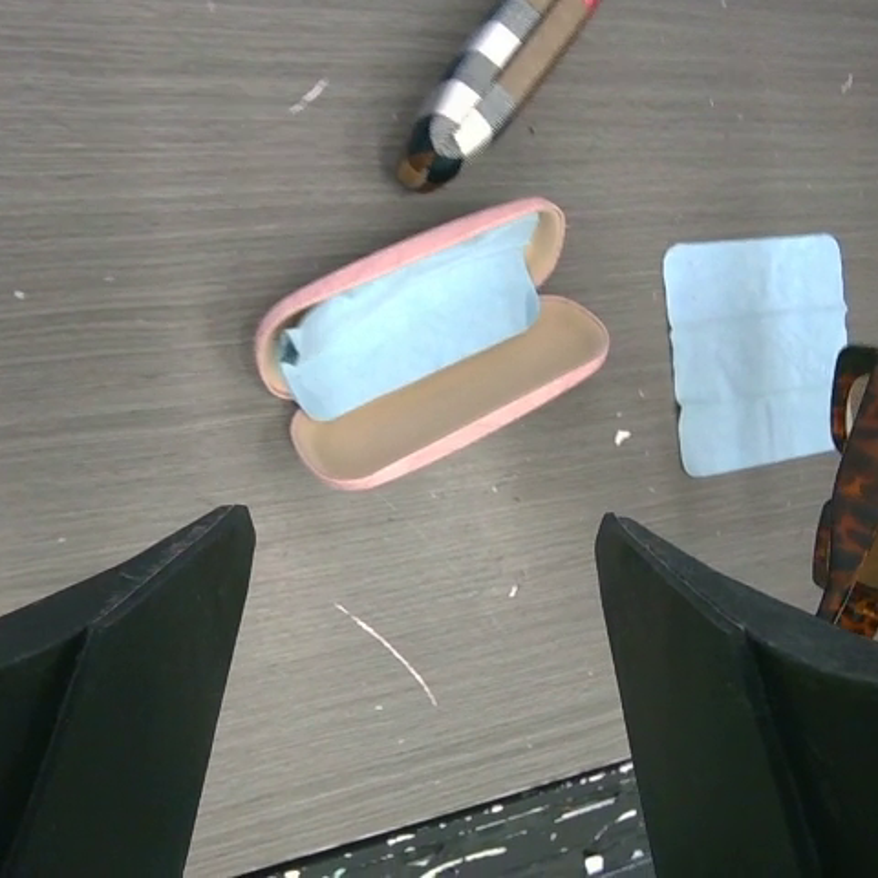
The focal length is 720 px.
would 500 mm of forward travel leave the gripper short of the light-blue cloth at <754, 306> Nope
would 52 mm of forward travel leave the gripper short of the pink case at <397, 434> Yep
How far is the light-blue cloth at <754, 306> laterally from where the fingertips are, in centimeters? My estimate is 19.6 cm right.
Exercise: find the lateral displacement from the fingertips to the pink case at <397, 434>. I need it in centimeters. Just about 1.4 cm left.
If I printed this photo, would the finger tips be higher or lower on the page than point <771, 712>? In the photo, the finger tips appear higher than point <771, 712>.
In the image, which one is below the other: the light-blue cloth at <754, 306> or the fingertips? The fingertips appear below the light-blue cloth at <754, 306> in the image.
